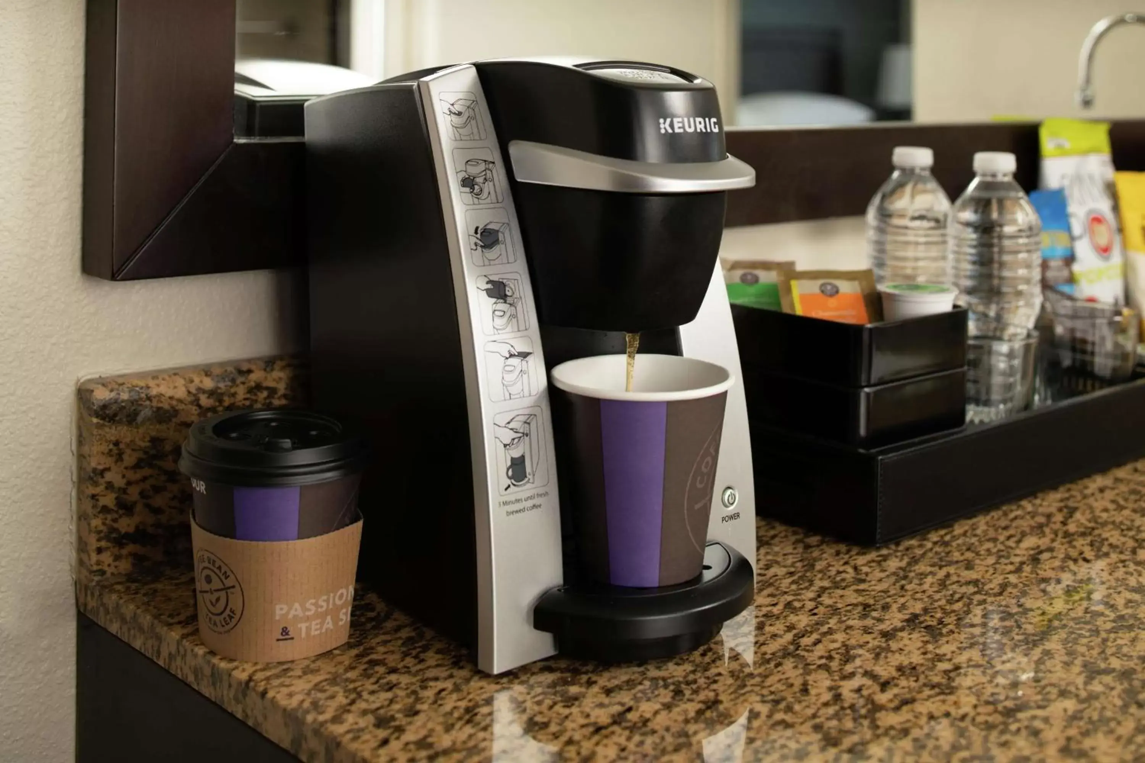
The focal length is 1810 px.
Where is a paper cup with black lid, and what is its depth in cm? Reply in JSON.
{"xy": [275, 531], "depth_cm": 88.6}
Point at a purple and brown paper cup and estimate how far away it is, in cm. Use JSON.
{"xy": [640, 462], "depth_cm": 88.9}
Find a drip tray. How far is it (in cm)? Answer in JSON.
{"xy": [647, 612], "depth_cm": 89.0}
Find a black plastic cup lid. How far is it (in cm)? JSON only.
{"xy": [273, 447], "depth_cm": 89.1}
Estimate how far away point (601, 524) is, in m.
0.91
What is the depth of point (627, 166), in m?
0.84
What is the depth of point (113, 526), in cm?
100.8
